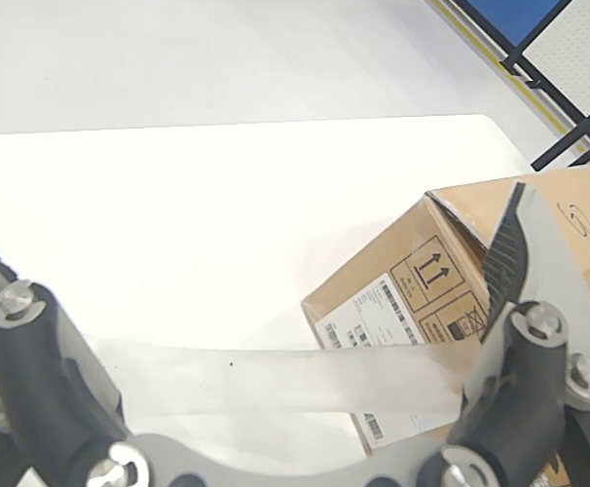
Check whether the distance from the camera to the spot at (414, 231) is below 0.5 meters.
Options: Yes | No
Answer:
Yes
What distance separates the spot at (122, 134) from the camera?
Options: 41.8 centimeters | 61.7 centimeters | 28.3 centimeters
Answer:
41.8 centimeters
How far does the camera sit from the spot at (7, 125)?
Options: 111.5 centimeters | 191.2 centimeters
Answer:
111.5 centimeters
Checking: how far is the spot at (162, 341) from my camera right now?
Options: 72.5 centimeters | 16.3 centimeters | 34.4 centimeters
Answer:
34.4 centimeters
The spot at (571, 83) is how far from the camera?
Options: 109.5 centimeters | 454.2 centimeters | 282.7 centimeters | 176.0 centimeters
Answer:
282.7 centimeters
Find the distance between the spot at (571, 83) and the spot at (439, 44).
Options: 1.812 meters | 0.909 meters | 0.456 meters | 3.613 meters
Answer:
0.909 meters
